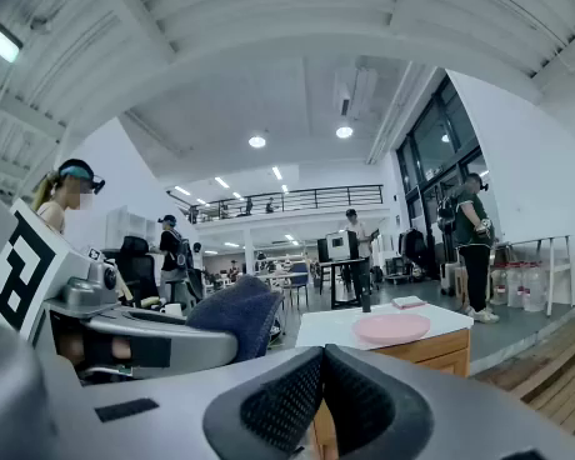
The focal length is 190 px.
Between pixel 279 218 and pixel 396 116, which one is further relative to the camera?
pixel 279 218

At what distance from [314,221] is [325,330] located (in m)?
5.745

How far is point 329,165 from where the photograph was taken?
6863 millimetres

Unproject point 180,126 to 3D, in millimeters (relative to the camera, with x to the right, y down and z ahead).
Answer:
(-3466, -3297, 5573)

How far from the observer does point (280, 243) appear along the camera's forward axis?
6.323 m

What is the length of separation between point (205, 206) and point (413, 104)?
7.536 meters

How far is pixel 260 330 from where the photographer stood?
14.3 centimetres

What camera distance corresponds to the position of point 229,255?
6381 millimetres

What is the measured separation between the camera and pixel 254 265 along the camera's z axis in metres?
6.119

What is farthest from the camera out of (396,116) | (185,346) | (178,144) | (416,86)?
(178,144)

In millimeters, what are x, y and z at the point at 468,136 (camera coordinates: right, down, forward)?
(3457, -2037, 2589)

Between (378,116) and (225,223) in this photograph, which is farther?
(225,223)

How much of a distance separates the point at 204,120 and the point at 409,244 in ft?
23.050

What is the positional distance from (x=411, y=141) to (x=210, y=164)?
695.3 cm

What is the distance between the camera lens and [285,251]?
6103mm

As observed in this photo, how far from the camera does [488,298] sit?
1556 millimetres

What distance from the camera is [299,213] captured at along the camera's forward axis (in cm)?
647.4

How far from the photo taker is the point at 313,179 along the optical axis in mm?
6814

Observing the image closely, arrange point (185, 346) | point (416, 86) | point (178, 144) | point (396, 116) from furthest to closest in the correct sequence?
point (178, 144), point (396, 116), point (416, 86), point (185, 346)

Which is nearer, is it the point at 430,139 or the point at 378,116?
the point at 430,139

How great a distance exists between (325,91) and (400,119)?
223.4 centimetres

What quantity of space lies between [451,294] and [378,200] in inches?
185.22

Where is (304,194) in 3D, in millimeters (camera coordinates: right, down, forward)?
(577, -1267, 6689)
